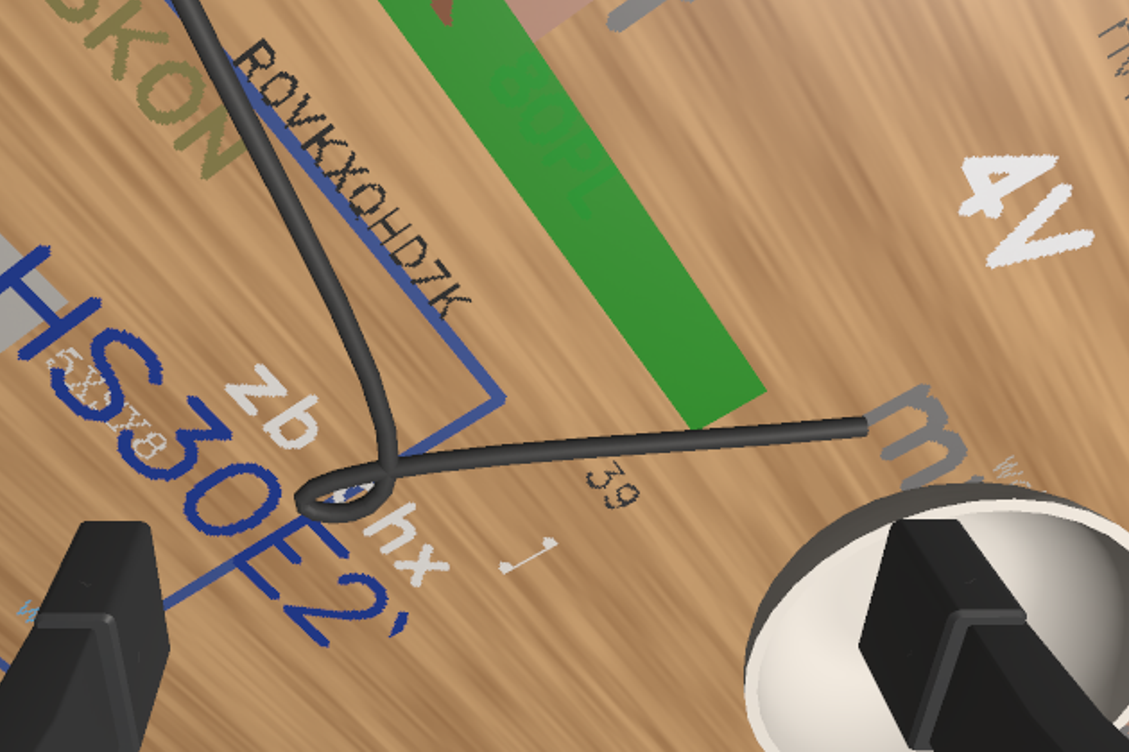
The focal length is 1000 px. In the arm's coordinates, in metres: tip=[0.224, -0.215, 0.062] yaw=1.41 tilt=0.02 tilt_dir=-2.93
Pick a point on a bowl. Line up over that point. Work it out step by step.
Bowl: pixel (1038, 557)
Spot straight below the gripper: (481, 230)
Gap right in the picture ≈ 0.137 m
Gap up in the picture ≈ -0.082 m
Picture right, in the arm's axes = (cos(yaw), sin(yaw)) = (cos(1.41), sin(1.41)) = (0.160, 0.987)
Picture up, in the arm's axes = (-sin(yaw), cos(yaw)) = (-0.987, 0.160)
Move = gap right * picture right + gap up * picture up = 0.137 * (0.160, 0.987) + (-0.082) * (-0.987, 0.160) = (0.103, 0.122) m
Target = tip + move = (0.224, -0.215) + (0.103, 0.122) = (0.327, -0.093) m
Length of the move = sqrt(0.103^2 + 0.122^2) = 0.160 m
Lined up to begin with (within 0.02 m)? 0.160 >= 0.02, so no
